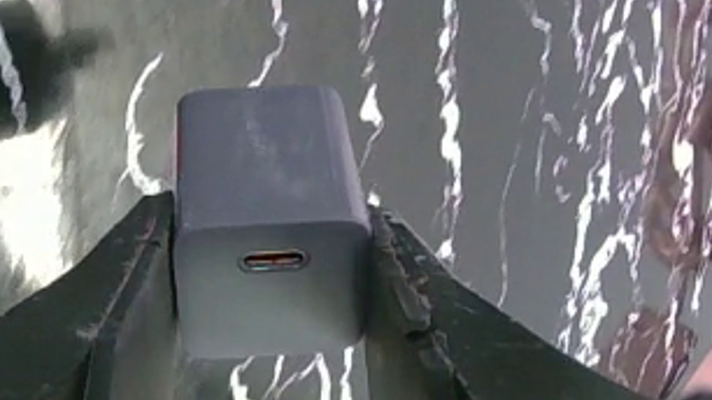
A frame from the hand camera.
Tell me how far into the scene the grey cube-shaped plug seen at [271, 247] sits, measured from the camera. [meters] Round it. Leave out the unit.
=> 0.13
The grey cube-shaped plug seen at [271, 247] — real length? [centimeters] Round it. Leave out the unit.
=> 4
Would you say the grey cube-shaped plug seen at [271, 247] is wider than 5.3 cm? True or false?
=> false
